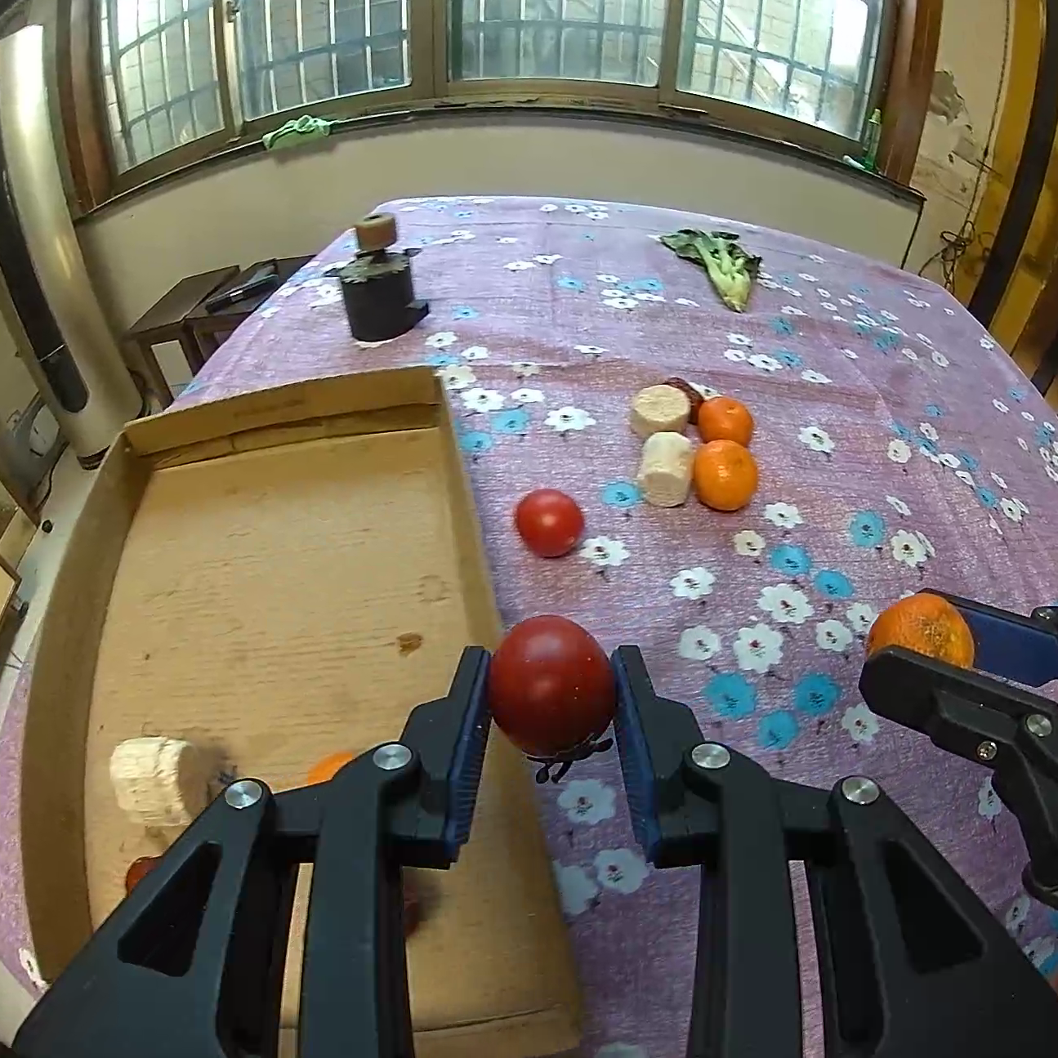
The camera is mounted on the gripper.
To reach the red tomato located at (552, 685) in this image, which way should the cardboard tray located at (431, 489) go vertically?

Down

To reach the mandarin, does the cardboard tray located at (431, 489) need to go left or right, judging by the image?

Right

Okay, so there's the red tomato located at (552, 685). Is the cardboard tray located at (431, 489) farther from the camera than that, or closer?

Farther

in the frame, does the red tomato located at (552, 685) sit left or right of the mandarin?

Left

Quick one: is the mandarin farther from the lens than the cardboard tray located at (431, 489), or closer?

Closer

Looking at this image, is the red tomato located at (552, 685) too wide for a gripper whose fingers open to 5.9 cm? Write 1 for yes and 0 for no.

0

